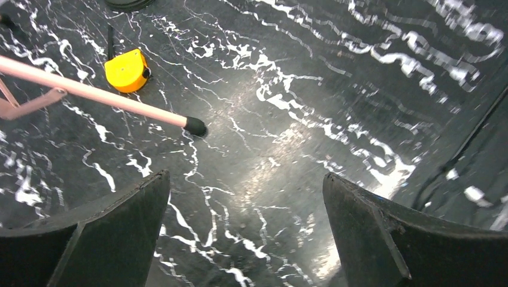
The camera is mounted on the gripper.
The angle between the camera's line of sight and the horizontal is 71°.
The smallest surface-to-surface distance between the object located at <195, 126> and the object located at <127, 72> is 10.1cm.
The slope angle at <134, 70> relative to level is 3°.
